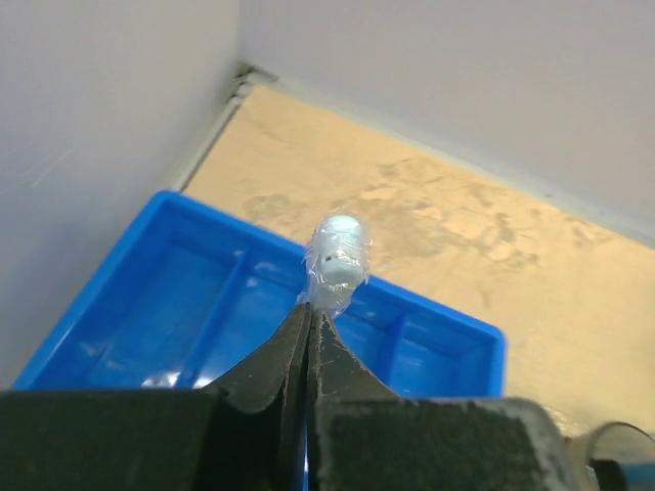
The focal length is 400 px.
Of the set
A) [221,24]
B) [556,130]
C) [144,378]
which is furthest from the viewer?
[556,130]

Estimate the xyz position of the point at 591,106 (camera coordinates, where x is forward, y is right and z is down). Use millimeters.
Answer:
(495, 322, -178)

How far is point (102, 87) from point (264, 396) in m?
0.346

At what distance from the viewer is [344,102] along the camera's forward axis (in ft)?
1.924

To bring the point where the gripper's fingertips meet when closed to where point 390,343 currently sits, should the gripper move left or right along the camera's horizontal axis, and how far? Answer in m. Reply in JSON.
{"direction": "right", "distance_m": 0.064}

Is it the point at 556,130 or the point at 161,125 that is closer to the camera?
the point at 161,125

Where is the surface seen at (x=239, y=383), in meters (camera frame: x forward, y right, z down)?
(0.078, -0.018, 0.026)

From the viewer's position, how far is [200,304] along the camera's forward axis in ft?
1.292

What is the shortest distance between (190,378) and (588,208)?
61.2 centimetres

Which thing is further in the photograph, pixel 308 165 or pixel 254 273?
pixel 308 165

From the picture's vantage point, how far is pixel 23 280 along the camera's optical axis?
0.320 meters

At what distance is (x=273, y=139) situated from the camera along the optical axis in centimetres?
52.3

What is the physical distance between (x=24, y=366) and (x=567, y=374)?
22.29 inches

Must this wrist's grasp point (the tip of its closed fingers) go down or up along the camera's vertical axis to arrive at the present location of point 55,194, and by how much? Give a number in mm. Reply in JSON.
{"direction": "up", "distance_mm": 68}

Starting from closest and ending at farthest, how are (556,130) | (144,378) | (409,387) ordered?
(144,378), (409,387), (556,130)

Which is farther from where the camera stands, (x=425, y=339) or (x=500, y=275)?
(x=500, y=275)

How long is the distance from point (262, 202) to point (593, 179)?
477 millimetres

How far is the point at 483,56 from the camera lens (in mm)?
484

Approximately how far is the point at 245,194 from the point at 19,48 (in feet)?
0.841

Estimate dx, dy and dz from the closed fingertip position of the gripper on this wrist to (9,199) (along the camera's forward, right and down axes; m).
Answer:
(0.130, -0.220, -0.059)

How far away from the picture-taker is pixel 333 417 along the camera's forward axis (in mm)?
32

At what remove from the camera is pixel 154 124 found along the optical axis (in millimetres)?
423

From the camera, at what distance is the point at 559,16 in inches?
16.86

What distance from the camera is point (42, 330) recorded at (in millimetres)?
368

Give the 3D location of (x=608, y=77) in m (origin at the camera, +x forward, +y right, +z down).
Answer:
(0.463, 0.322, -0.201)

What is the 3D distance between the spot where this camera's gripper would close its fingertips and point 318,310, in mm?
16

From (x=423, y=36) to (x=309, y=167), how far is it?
212 millimetres
